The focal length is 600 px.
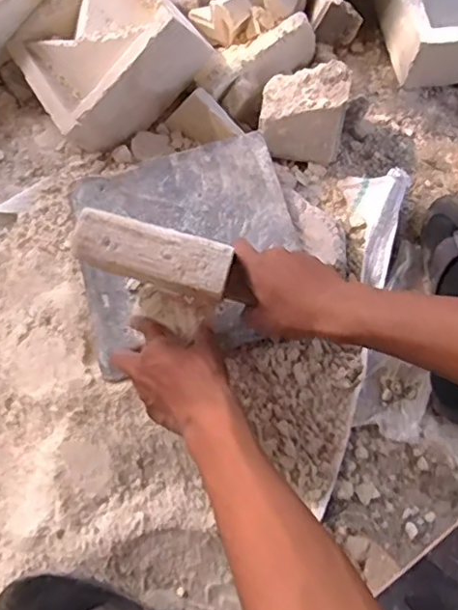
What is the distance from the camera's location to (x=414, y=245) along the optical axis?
0.725 m

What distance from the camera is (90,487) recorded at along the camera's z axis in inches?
24.91

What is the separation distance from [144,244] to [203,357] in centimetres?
11.6

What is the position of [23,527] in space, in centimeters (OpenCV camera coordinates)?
(-19.5, 21.0, 62.3)

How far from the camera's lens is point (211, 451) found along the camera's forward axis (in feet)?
1.600

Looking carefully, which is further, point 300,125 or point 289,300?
point 300,125

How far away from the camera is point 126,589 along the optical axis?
0.618 m

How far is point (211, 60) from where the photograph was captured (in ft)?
2.381

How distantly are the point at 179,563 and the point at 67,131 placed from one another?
0.500 metres

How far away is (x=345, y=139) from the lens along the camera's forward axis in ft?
2.613

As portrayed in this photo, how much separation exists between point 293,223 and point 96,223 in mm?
247

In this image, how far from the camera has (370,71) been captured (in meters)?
0.831

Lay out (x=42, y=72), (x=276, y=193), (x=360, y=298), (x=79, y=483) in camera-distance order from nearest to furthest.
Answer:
1. (x=360, y=298)
2. (x=79, y=483)
3. (x=276, y=193)
4. (x=42, y=72)

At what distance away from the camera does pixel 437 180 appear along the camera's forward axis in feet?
2.546

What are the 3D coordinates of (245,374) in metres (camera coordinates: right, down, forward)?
(0.020, 0.072, 0.665)

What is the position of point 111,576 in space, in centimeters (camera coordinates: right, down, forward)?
(-10.9, 25.4, 61.4)

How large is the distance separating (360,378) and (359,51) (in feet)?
1.591

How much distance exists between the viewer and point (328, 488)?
67.4cm

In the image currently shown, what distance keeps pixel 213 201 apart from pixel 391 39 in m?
0.369

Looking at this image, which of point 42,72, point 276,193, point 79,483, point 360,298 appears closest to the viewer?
point 360,298

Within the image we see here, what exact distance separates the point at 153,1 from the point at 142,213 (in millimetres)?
277

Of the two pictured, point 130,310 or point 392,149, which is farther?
point 392,149

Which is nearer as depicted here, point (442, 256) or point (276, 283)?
point (276, 283)
